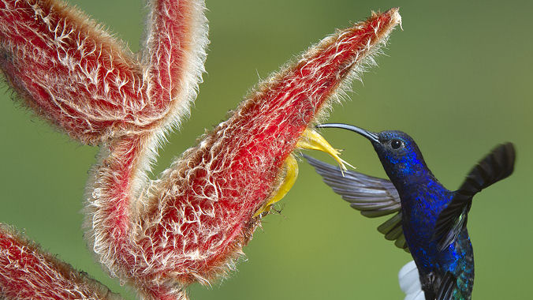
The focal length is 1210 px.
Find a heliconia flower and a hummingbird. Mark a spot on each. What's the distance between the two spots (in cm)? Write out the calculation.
Heliconia flower: at (222, 168), depth ≈ 36.1 cm
Hummingbird: at (424, 239), depth ≈ 45.6 cm
Difference across the image ≈ 7.2 cm
Depth difference = 45.6 - 36.1 = 9.5 cm
Straight-line distance = sqrt(difference across the image^2 + depth difference^2) = sqrt(7.2^2 + 9.5^2) = 11.9 cm
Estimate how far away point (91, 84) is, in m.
0.363
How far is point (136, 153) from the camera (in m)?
0.377
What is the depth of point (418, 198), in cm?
44.4
